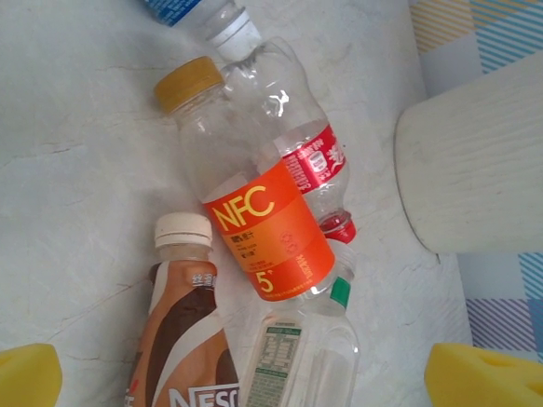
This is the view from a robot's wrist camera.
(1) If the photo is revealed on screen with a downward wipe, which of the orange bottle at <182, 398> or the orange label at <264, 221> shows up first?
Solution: the orange label
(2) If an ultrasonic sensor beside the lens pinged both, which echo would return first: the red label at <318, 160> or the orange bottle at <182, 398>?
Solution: the orange bottle
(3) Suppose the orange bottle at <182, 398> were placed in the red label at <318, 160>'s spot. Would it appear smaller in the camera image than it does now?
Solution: yes
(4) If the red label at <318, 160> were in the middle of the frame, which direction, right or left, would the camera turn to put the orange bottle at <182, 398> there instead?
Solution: left
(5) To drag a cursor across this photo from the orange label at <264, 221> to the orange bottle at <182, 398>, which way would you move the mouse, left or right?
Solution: left
